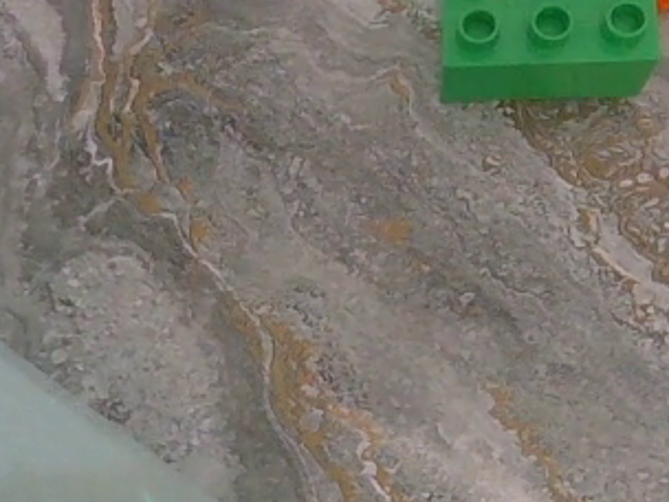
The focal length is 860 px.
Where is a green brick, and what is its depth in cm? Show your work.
Location: (549, 20)
Opposite edges: (441, 22), (656, 15)
Apparent size = sqrt((656 - 441)^2 + (22 - 15)^2) = 215 px
True size: about 4.7 cm
Depth = focal length * true size / apparent size = 860 * 4.7 / 215 = 18.8 cm
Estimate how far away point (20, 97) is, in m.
0.234
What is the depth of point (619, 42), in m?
0.190
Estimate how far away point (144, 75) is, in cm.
23.0
